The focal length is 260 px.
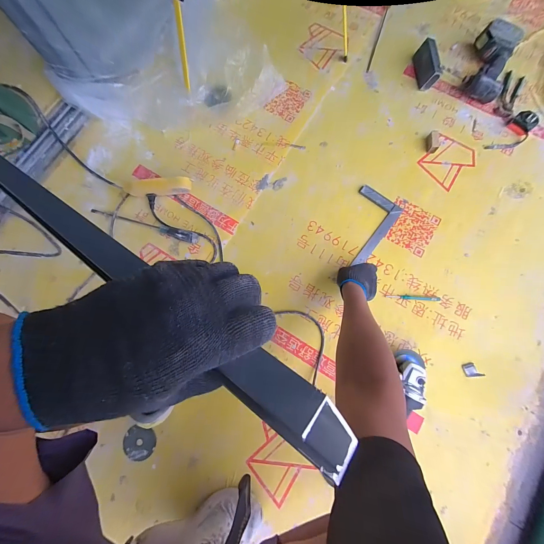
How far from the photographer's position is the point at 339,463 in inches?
6.55

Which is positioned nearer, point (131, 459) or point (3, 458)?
point (3, 458)

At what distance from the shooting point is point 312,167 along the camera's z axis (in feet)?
2.65

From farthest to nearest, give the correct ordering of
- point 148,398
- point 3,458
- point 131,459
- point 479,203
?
point 479,203, point 131,459, point 3,458, point 148,398

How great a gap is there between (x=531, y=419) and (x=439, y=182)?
0.66 meters

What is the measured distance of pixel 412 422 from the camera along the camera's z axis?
670mm

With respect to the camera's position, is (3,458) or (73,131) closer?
(3,458)

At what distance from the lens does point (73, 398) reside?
14.7 cm

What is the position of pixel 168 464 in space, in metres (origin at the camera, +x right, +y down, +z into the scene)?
(-0.257, 0.479, 0.658)

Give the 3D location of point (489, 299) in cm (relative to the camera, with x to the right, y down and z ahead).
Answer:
(58.3, 7.4, 70.8)

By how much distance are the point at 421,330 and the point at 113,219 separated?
93.4cm

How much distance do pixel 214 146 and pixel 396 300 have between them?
0.71 m

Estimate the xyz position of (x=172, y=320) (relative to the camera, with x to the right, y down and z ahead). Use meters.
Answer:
(-0.060, 0.029, 0.159)

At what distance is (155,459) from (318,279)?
2.032 ft

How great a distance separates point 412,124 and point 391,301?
22.03 inches

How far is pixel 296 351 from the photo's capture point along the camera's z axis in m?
0.71

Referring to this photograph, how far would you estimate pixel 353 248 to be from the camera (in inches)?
29.85

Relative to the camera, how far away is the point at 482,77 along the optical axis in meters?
0.77

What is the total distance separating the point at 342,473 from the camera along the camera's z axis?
0.538 ft

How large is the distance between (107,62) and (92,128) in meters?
0.19

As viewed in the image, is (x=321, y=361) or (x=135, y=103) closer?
(x=321, y=361)

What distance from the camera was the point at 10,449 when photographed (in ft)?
0.86

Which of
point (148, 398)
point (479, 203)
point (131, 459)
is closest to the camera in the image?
point (148, 398)
